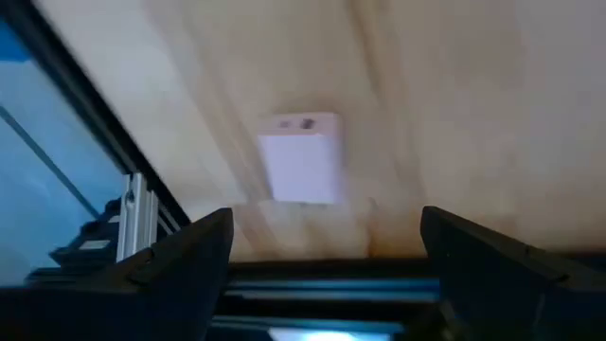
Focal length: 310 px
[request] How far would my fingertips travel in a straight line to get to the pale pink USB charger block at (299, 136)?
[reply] Around 61 mm.
